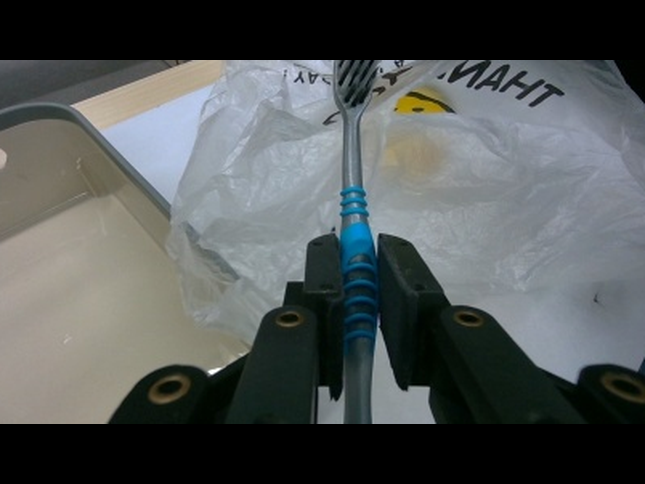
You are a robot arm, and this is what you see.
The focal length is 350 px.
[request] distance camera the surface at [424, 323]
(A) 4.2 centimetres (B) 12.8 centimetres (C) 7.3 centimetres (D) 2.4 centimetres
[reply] C
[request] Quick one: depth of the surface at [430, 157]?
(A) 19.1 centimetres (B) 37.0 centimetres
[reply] B
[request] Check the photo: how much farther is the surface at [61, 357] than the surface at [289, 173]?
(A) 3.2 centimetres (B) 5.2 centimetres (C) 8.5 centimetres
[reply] B
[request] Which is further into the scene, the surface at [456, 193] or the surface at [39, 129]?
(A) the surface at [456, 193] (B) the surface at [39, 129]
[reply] A
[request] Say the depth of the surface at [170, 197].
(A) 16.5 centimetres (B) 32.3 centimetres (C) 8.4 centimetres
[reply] B
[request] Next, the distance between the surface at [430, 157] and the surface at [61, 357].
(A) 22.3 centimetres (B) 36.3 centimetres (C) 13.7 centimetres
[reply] B
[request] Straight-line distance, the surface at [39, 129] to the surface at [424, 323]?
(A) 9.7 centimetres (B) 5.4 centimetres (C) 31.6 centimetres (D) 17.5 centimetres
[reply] C
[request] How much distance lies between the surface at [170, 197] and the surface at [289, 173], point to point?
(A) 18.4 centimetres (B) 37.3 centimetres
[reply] A
